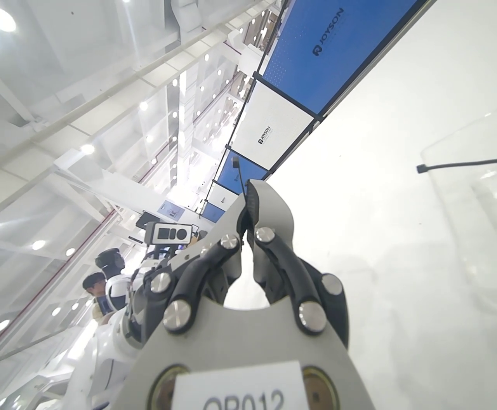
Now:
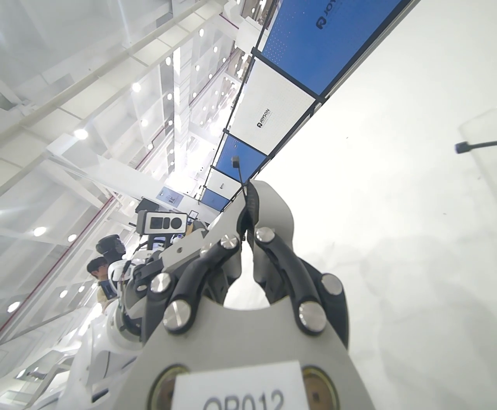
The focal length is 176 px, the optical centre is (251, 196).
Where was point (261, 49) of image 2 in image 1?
[262, 73]
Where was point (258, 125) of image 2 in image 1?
[259, 141]
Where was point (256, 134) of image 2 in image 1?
[257, 150]
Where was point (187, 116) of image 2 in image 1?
[191, 132]
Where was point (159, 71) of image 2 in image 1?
[165, 92]
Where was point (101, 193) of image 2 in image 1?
[103, 206]
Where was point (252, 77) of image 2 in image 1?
[254, 97]
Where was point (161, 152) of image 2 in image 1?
[164, 166]
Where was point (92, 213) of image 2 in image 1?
[92, 227]
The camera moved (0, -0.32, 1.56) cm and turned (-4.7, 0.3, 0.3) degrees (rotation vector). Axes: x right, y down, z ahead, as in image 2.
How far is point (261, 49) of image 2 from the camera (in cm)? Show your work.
Match in image 1: (262, 73)
Lens distortion: small
With the camera's turn undone = (262, 73) rotated by (4.7, -0.3, -0.3) degrees = (261, 50)
Parallax in y = 50 - 49 = 1 px, too small to triangulate
Estimated depth ≈ 204.7 cm
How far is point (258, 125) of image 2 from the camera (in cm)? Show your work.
Match in image 1: (259, 141)
Lens distortion: small
With the camera's turn undone = (259, 141) rotated by (4.7, -0.3, -0.3) degrees = (258, 125)
Parallax in x = 258 - 258 = 0 px, too small to triangulate
Estimated depth ≈ 290.3 cm
